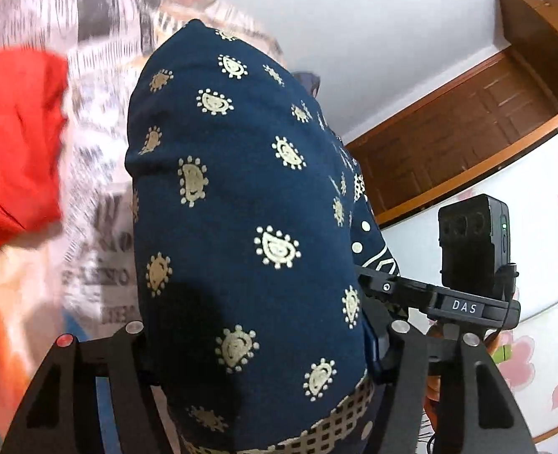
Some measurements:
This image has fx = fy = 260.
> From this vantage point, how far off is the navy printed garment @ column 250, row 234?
70mm
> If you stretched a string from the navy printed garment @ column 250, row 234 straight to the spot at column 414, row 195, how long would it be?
1951mm
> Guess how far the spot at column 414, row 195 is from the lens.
1718mm
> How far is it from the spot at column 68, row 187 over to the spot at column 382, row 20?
1734mm
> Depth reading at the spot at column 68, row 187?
182mm
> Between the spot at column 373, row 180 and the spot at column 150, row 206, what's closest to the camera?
the spot at column 150, row 206
